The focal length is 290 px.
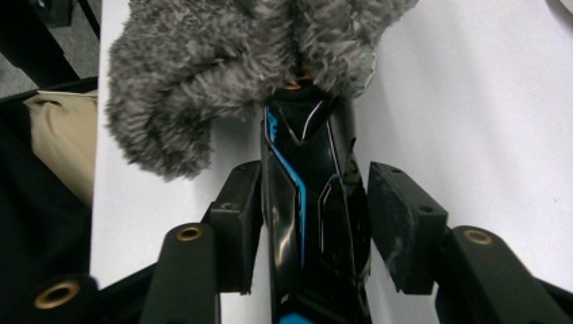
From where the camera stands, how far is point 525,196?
14.2 centimetres

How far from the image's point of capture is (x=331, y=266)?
67 millimetres

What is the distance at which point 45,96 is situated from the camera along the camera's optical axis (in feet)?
0.910

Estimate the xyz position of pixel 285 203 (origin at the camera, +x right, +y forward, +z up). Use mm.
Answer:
(0, 72, -10)

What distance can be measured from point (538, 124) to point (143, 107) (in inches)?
7.38

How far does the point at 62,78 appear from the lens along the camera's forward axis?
1.367ft

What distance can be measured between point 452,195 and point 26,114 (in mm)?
358

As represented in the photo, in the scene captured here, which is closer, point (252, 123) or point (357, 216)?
point (357, 216)

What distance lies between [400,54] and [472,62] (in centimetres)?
4.1

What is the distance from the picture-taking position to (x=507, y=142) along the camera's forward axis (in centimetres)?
15.1

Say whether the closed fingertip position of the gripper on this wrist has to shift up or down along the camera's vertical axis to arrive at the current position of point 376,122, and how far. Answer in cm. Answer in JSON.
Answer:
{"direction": "up", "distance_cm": 2.7}

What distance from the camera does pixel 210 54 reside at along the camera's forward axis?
7.7cm

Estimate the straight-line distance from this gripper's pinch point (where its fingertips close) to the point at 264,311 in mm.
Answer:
63

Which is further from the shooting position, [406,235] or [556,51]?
[556,51]

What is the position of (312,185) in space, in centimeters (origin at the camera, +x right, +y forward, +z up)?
(0.7, 7.3, -0.6)

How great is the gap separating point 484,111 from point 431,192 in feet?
0.185

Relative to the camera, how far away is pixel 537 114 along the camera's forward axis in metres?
0.156

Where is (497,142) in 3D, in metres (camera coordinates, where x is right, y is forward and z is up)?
(0.110, 0.151, 0.010)

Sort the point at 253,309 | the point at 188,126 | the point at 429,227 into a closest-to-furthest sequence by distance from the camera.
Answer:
the point at 429,227, the point at 188,126, the point at 253,309

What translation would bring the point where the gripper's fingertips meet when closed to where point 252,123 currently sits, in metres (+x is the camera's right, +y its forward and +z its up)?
(-0.027, 0.042, 0.027)

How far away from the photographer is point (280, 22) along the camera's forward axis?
0.070 metres

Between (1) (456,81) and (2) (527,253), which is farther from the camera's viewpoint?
(1) (456,81)

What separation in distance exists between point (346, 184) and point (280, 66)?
0.114ft

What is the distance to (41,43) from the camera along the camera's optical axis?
363 mm

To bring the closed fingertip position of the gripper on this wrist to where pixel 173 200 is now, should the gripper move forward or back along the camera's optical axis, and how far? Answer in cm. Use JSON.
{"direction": "forward", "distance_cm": 3.0}

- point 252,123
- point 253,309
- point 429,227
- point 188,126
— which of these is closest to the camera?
point 429,227
